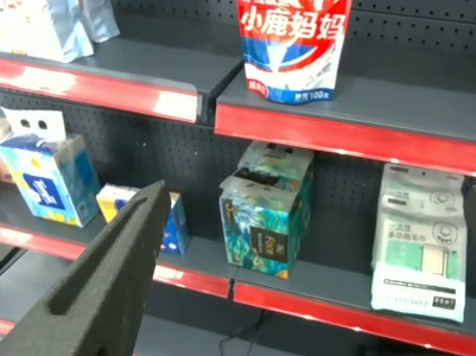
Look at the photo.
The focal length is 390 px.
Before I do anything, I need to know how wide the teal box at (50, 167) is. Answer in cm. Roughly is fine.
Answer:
15
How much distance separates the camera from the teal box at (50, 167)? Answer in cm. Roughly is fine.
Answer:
75
